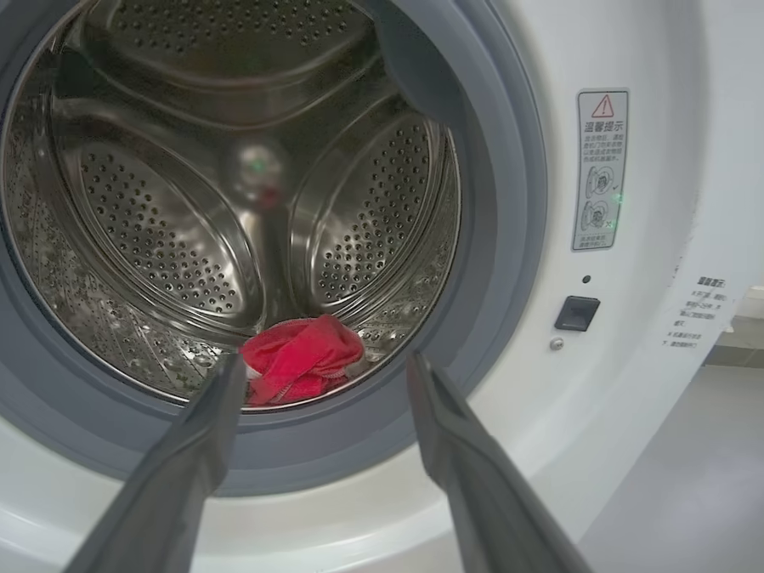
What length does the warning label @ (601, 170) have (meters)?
0.081 m
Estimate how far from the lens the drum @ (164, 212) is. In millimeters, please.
507 mm
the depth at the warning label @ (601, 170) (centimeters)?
20.0 cm
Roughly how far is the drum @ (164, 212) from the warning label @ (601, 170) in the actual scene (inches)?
17.9 in
